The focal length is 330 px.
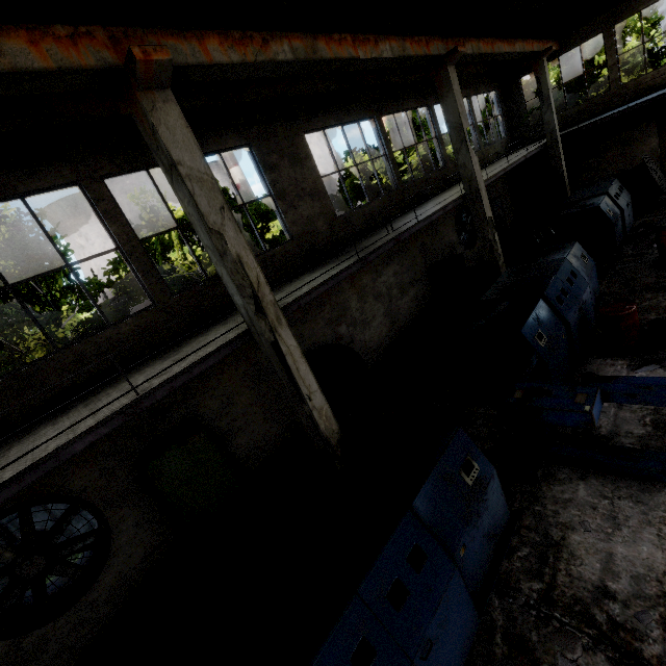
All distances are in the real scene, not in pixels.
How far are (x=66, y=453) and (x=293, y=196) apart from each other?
7.92 m

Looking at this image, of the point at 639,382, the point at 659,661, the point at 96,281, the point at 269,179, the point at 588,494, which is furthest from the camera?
the point at 96,281

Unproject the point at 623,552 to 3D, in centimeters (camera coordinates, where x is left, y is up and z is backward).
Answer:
(-370, -279, -423)

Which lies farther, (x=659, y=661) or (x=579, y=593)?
(x=579, y=593)

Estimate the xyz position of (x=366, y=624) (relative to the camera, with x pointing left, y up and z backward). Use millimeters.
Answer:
(-329, -2839, -3238)

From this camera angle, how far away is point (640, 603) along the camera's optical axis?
3766mm

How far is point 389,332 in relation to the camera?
39.7ft

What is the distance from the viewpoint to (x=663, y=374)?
252 inches

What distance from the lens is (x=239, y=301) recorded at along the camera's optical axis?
5371 mm

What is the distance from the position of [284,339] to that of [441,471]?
10.1ft

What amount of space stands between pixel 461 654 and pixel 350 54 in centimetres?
1002

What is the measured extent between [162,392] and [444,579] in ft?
14.3

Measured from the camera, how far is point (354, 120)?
11258mm

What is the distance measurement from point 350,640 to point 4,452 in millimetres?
5430

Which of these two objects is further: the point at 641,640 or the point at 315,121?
the point at 315,121

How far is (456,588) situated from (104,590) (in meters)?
6.55

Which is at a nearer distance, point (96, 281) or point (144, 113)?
point (144, 113)

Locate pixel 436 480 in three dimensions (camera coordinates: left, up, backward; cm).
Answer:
(-135, -191, -433)

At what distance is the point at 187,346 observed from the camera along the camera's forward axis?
6.56 m

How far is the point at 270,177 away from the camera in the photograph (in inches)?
354

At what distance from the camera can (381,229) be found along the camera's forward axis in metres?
11.3

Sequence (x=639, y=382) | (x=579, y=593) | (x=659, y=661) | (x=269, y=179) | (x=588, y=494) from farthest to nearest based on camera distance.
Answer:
(x=269, y=179)
(x=588, y=494)
(x=639, y=382)
(x=579, y=593)
(x=659, y=661)

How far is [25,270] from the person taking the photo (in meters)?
11.8
